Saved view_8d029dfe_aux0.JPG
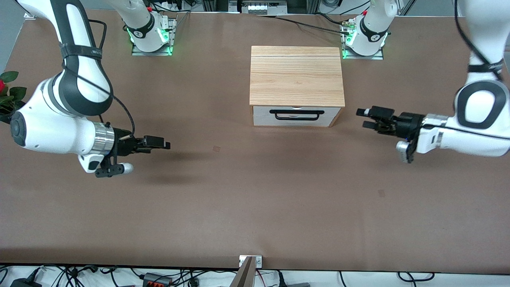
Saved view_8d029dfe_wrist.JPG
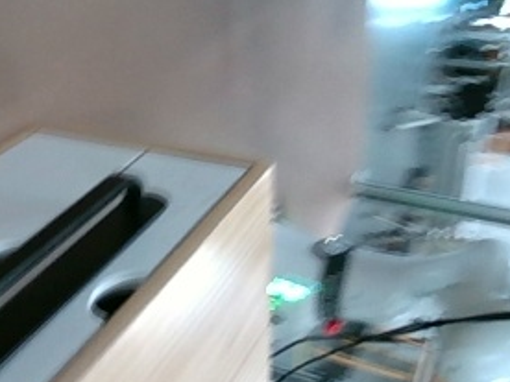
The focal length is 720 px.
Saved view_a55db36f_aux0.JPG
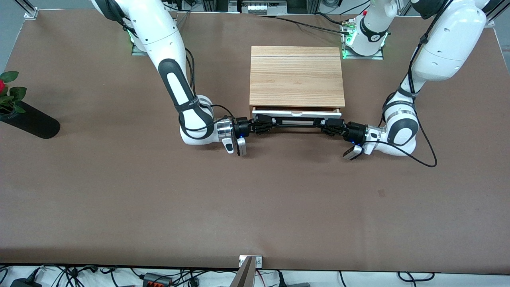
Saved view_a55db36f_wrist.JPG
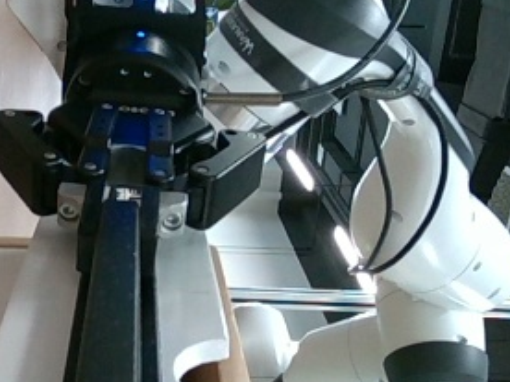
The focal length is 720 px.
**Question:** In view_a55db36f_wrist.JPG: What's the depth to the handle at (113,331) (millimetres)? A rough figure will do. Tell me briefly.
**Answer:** Its depth is about 179 millimeters.

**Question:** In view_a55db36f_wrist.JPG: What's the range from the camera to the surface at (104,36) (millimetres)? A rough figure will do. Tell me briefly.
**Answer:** I'd say 332 millimeters.

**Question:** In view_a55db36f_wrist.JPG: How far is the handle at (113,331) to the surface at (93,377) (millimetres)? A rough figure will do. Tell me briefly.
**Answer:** It comes to 19 millimeters.

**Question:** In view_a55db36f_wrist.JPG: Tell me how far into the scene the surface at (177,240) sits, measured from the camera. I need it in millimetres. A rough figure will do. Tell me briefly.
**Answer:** 301 millimeters or so.

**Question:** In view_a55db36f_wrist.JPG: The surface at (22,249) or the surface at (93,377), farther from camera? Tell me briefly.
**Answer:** The surface at (22,249) is farther.

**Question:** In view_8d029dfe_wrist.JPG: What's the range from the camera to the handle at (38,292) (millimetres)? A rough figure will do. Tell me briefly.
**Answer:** It's roughly 357 millimeters from the lens.

